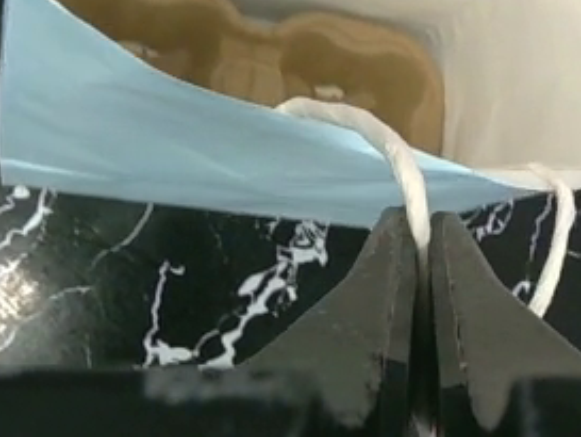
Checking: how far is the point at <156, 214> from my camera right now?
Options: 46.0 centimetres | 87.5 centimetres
46.0 centimetres
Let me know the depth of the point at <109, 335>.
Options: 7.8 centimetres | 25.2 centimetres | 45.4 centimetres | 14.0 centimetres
45.4 centimetres
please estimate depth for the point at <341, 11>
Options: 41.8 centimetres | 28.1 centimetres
41.8 centimetres
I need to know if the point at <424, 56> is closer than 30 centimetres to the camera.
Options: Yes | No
No
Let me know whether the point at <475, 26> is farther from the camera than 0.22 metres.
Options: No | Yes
Yes
